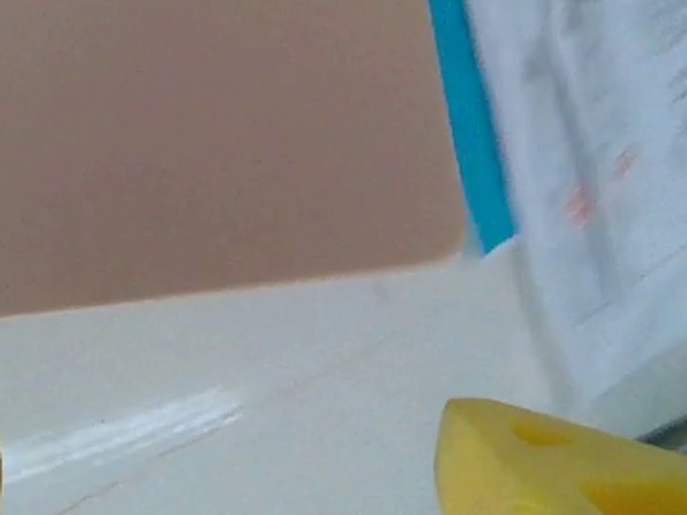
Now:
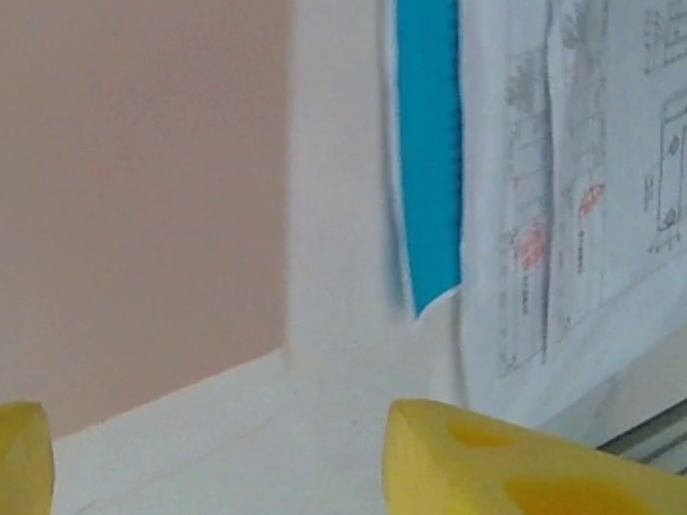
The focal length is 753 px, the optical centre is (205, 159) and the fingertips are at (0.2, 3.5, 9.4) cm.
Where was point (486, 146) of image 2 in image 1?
[516, 113]
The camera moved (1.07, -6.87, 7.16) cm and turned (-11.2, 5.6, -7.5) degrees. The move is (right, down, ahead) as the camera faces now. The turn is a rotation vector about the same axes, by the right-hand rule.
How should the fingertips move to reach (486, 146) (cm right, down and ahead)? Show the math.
Match in image 1: (516, 113)
Lens distortion: small
Corrected for the turn = (516, 113) rotated by (11.2, -5.6, 7.5) degrees = (453, 3)
Disparity in y = 3 - 146 = -143 px
Pixels from centre = 3 - 159 = -156 px
Depth = (focal length * move down - pixels from centre * move ahead) / disparity = (753 * (-6.87) - (-156) * 7.16) / (-143) = (-5173.11 - (-1116.96)) / (-143) = -4056.15 / (-143) = 28.4 cm
Right of the camera = (x - centre x) * depth / focal length = (486 - 205) * 28.4 / 753 = 10.6 cm
Down from the camera = (y - centre y) * depth / focal length = (146 - 159) * 28.4 / 753 = -0.5 cm
Offset = (right, down, depth) - fingertips = (10.6, -0.5, 28.4) - (0.2, 3.5, 9.4) = (10.4, -4.0, 19.0) cm
Would closing now pinch that exact spot? no
